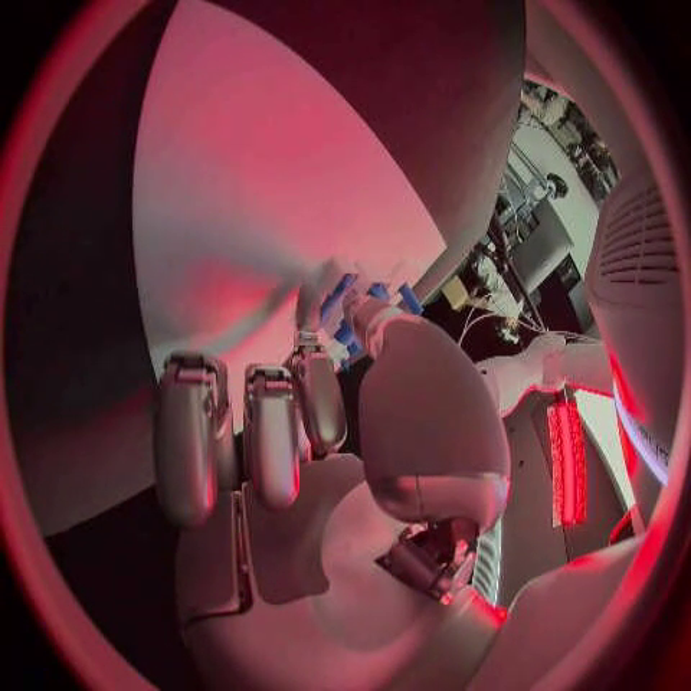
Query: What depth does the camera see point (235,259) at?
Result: About 3.0 in
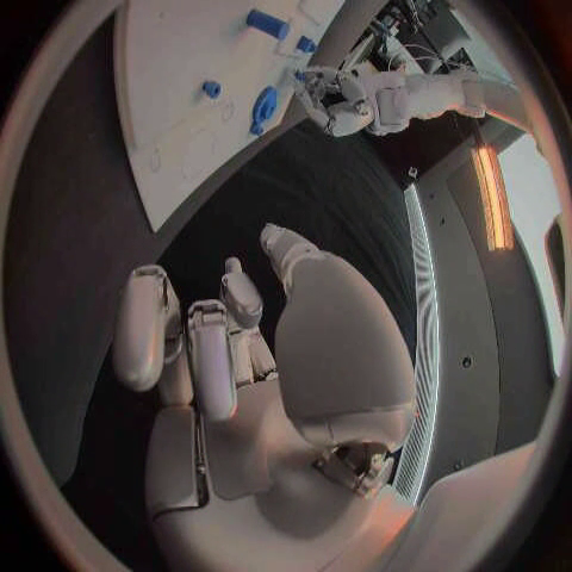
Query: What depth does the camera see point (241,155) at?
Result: About 13.0 in
